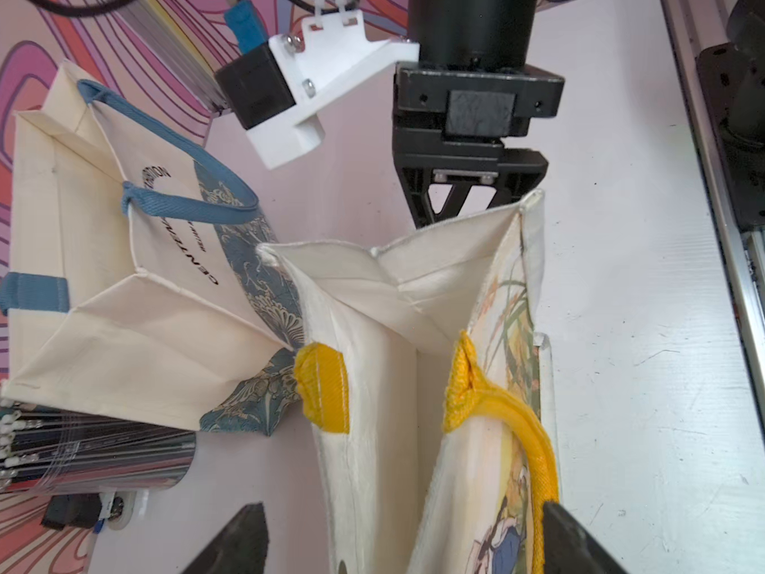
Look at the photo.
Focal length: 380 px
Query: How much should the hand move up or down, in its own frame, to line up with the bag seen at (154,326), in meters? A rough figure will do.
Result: 0.04 m down.
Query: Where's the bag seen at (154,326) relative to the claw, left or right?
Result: Left.
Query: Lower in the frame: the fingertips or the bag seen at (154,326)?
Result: The fingertips.
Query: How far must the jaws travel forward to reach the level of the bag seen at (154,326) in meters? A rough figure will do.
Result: 0.17 m.
